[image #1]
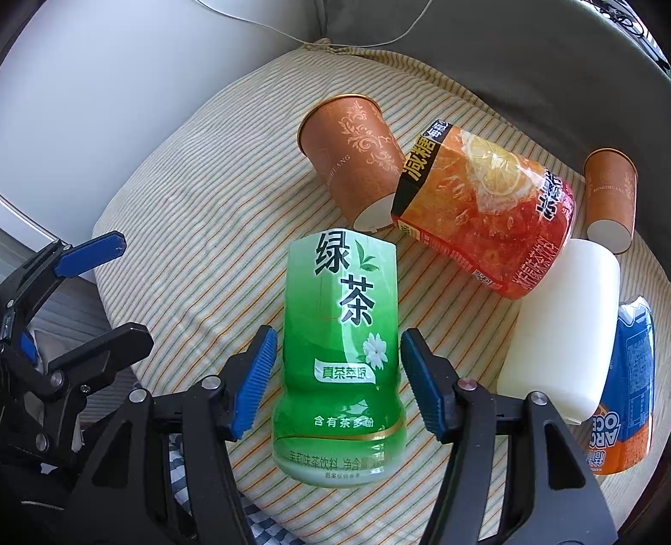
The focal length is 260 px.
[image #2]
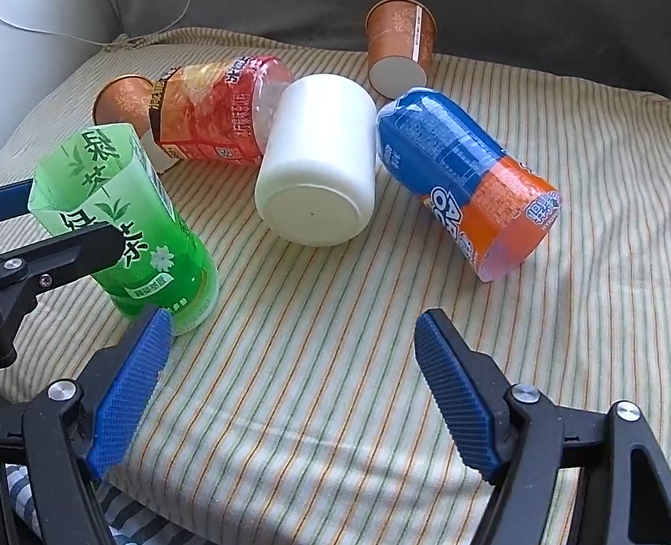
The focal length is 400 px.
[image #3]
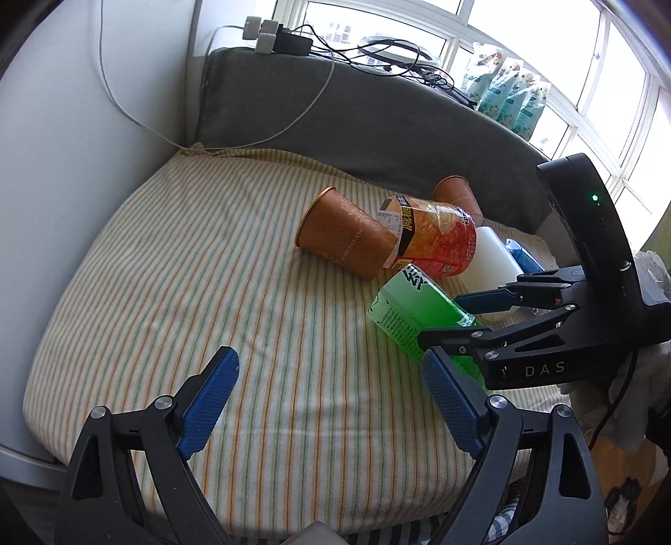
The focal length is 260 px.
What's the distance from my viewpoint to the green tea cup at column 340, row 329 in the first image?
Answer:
I'd say 104 mm.
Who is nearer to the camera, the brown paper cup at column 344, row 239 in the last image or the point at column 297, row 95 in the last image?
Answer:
I'd say the brown paper cup at column 344, row 239 in the last image.
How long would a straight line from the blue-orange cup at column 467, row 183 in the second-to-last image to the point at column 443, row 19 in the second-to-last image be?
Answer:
That's roughly 285 mm.
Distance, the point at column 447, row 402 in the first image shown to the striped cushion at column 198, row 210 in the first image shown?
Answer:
Roughly 239 mm in a straight line.
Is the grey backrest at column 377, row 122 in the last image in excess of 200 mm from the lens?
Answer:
yes
